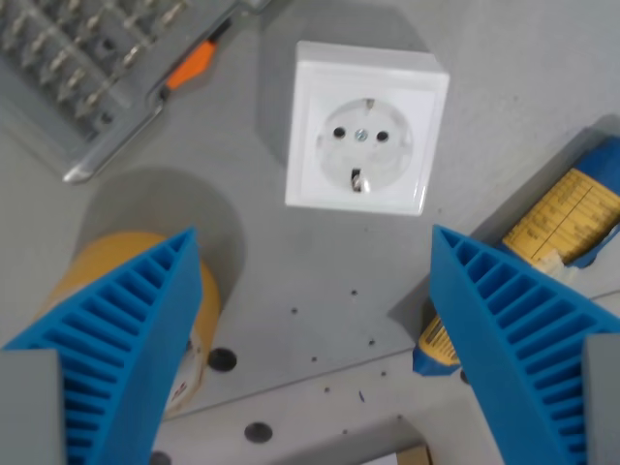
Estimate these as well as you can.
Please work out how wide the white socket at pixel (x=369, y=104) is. 0.061 metres
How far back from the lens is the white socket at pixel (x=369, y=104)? 0.238 metres
